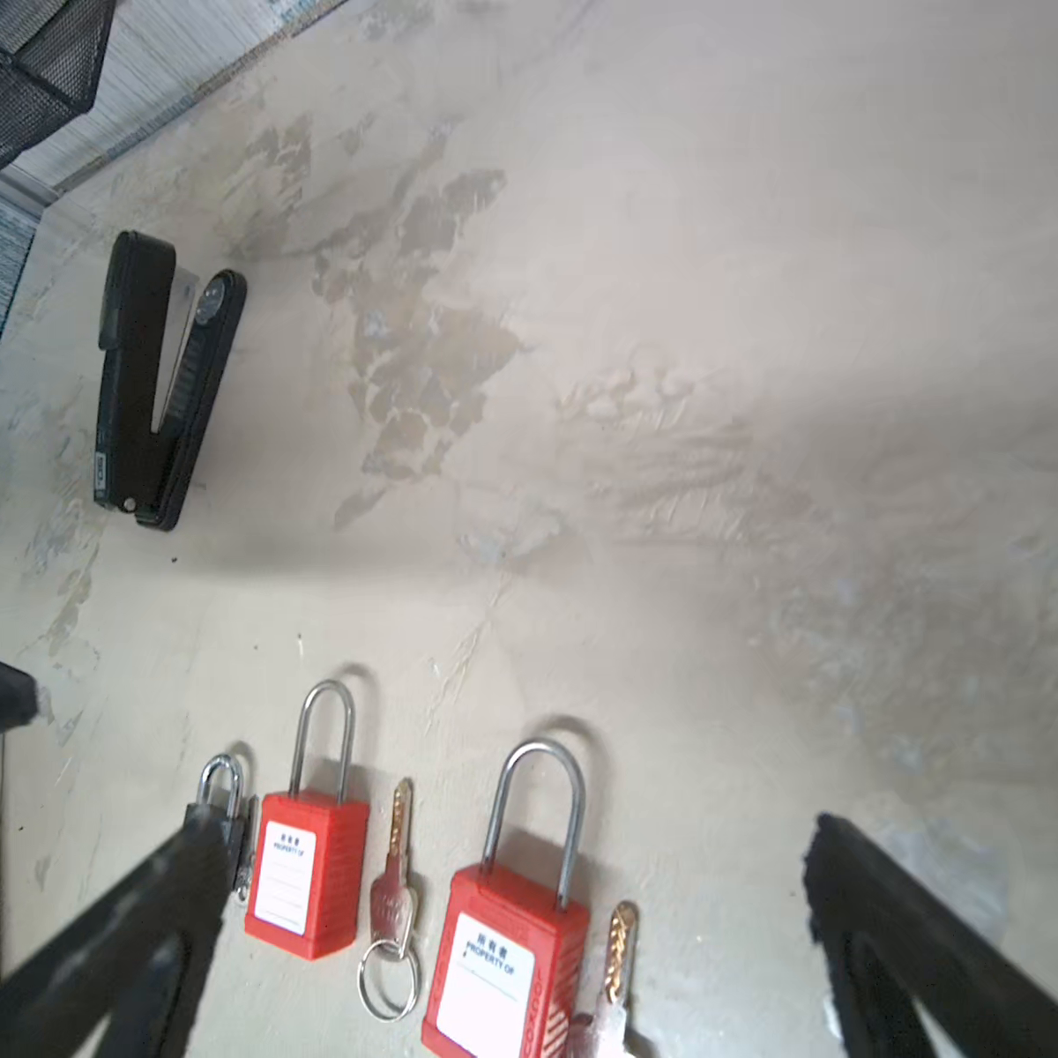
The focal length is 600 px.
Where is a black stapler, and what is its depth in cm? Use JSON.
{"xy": [148, 446], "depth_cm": 34.0}
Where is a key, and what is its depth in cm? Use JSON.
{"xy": [600, 1023], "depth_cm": 17.0}
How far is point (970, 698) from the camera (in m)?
0.144
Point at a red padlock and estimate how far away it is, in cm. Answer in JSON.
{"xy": [501, 1001], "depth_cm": 16.7}
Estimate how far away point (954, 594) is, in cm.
15.0
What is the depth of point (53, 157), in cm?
62.7
